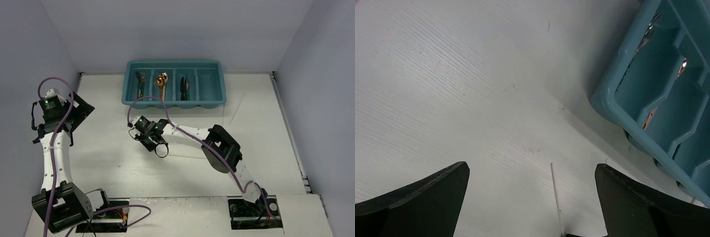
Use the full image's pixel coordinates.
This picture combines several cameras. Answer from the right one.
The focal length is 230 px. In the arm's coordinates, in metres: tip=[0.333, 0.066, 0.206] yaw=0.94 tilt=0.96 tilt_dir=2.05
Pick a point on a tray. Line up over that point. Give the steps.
Tray: at (607, 96)
Where the gripper would land: (463, 146)
Gap right in the picture ≈ 0.172 m
Gap up in the picture ≈ 0.068 m
Picture right, in the arm's axes = (cos(yaw), sin(yaw)) = (cos(0.94), sin(0.94)) = (0.590, 0.808)
Picture up, in the arm's axes = (-sin(yaw), cos(yaw)) = (-0.808, 0.590)
Move = gap right · picture right + gap up · picture up = 0.172 · (0.590, 0.808) + 0.068 · (-0.808, 0.590) = (0.047, 0.179) m
Goal = tip + move = (0.333, 0.066) + (0.047, 0.179) = (0.380, 0.245) m
Length of the move = √(0.047² + 0.179²) = 0.185 m
Lined up already (within 0.02 m)? 0.185 ≥ 0.02, so no
